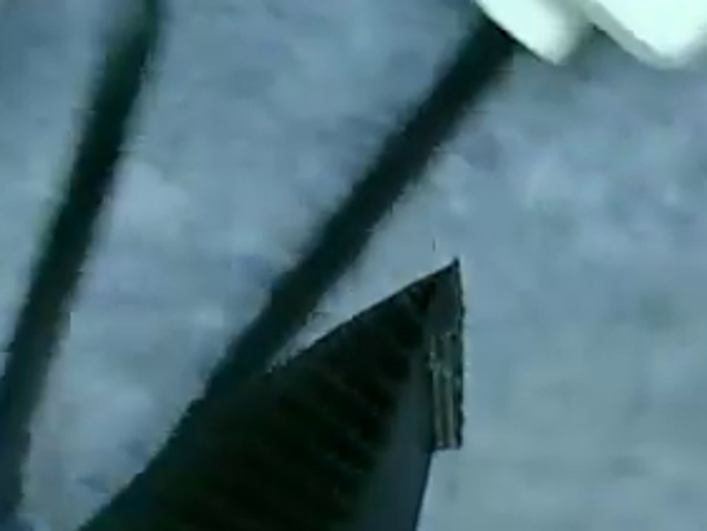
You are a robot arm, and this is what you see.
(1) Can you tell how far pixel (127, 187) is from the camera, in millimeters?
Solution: 138 mm
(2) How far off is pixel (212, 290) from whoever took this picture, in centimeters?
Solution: 14.3 cm
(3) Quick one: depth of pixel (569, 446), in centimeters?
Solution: 14.6 cm
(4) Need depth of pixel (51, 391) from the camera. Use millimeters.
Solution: 153 mm
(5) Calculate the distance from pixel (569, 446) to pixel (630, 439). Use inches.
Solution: 0.3 in
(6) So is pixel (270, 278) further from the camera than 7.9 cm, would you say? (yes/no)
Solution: Yes
